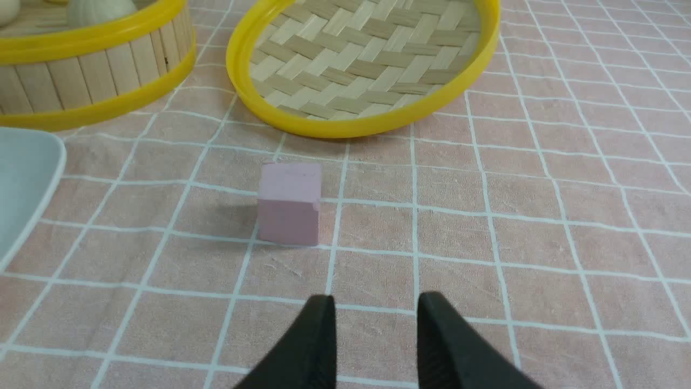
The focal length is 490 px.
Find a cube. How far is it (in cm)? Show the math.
Location: (291, 180)
Edges: (286, 244), (291, 163)
Apparent span = √((291 − 286)² + (244 − 163)²) = 81 px
Real span ≈ 4.7 cm
Distance from the camera = focal length × real span ÷ apparent span = 490 × 4.7 ÷ 81 = 28.4 cm
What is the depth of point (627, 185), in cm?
34.3
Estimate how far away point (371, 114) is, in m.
0.356
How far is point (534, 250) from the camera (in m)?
0.292
